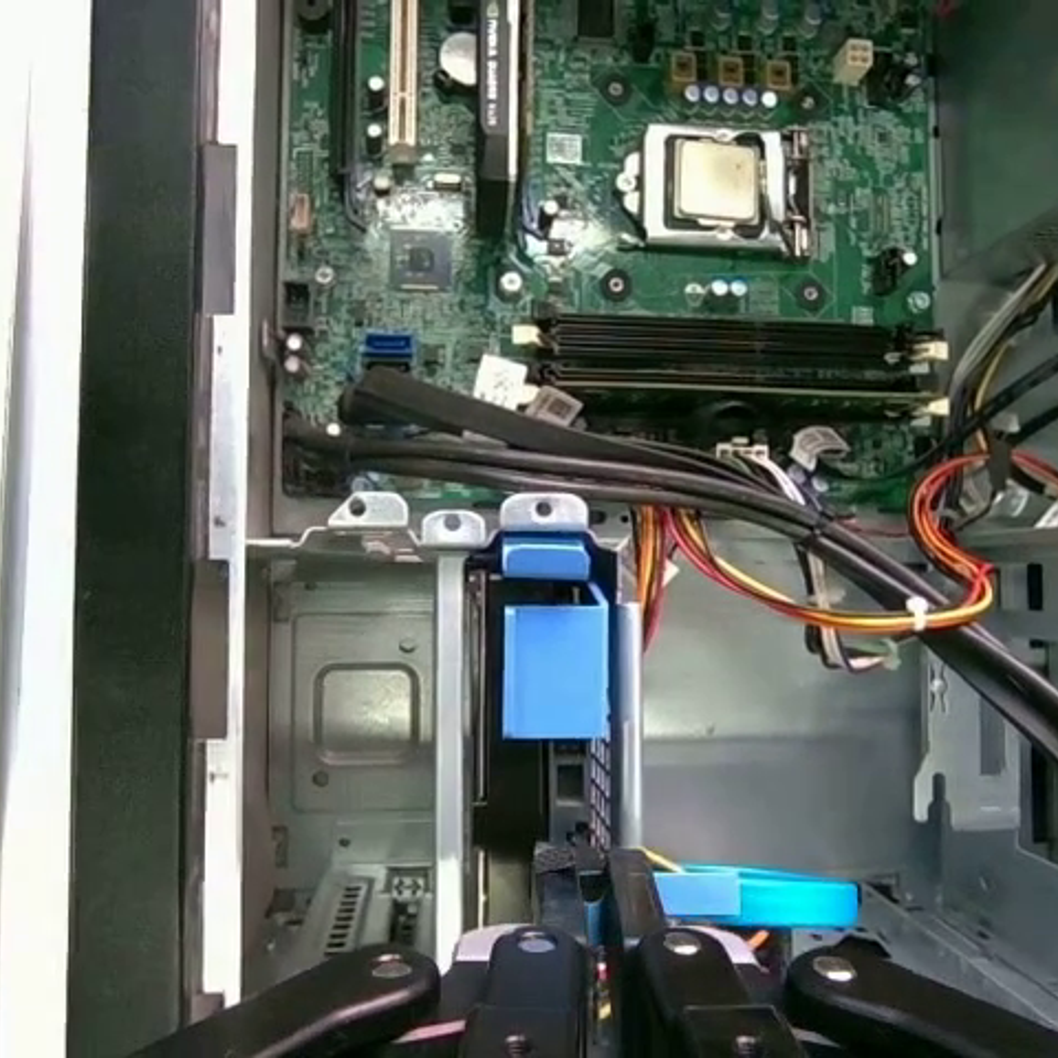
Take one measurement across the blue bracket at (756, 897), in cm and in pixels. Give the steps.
Actual span ≈ 1.1 cm
Edge pixels: (754, 927), (759, 868)
Span in pixels = √((759 - 754)² + (927 - 868)²) = 59 px
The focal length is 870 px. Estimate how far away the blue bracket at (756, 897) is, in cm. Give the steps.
Distance from the camera = focal length × actual span / span in pixels = 870 × 1.1 / 59 = 16.2 cm
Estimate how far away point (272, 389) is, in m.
0.296
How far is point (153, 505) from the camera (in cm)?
14.8
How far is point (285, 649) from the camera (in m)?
0.315
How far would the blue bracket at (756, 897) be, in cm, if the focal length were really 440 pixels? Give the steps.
Distance from the camera = focal length × actual span / span in pixels = 440 × 1.1 / 59 = 8.2 cm
